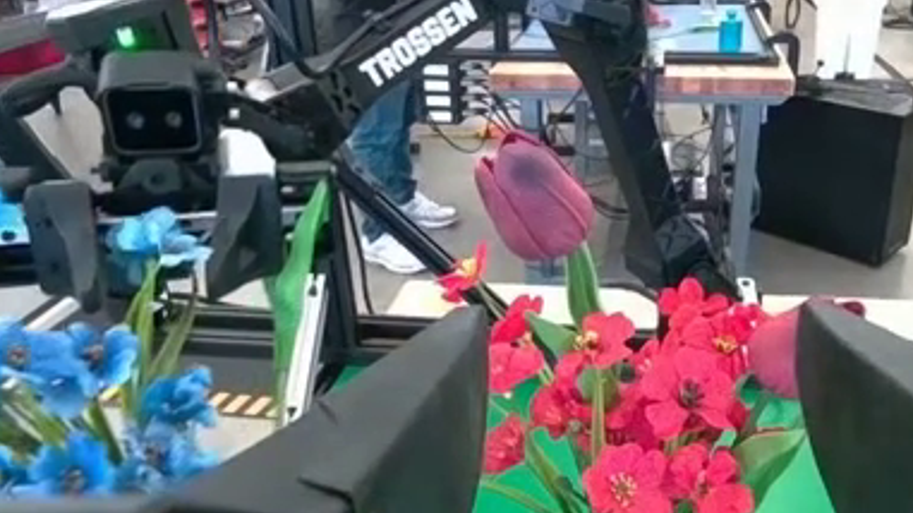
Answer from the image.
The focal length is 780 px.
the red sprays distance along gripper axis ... 0.145 m.
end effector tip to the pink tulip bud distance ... 0.150 m.
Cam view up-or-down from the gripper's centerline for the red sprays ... Down.
